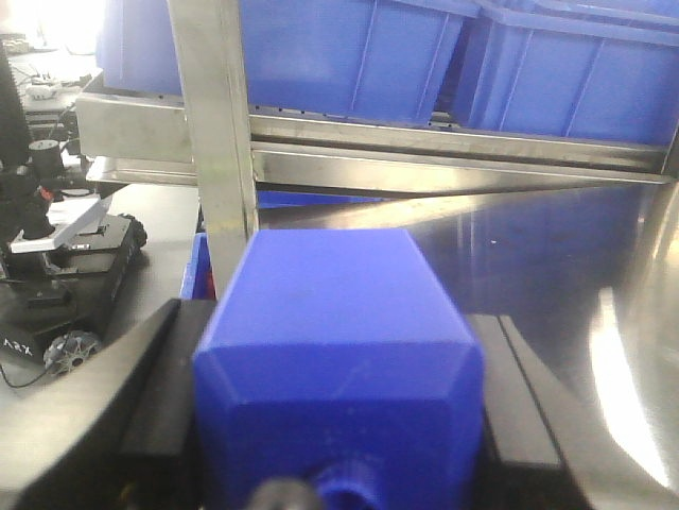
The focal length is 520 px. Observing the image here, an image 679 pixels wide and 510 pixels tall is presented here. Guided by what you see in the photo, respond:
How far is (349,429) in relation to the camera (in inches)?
2.81

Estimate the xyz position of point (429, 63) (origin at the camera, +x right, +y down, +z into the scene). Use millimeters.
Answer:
(135, -222, 692)

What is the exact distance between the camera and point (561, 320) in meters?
0.45

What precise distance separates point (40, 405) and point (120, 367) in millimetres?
14

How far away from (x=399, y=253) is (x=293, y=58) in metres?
0.59

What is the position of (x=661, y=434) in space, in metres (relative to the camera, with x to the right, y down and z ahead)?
(0.223, 0.134, 0.351)

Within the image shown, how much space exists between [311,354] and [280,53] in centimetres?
62.0

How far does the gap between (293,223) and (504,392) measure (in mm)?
503

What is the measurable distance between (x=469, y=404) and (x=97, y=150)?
611 mm

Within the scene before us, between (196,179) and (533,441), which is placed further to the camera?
(196,179)

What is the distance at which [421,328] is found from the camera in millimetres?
76

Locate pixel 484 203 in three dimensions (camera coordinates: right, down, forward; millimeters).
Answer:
(191, -35, 636)

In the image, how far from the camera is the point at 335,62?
66.3 cm

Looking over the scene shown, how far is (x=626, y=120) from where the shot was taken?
71.4 centimetres

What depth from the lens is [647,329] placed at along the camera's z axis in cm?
44.3

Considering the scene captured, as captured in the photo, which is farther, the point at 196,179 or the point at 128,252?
the point at 128,252

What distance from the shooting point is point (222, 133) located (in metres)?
0.56

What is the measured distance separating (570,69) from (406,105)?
0.674 feet

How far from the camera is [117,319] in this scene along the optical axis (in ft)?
4.83

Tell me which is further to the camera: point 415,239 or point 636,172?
point 636,172

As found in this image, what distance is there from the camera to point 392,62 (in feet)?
2.23

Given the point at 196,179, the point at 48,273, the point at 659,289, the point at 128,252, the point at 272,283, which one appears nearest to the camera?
the point at 272,283

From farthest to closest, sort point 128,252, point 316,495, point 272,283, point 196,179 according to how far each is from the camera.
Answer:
point 128,252 → point 196,179 → point 272,283 → point 316,495
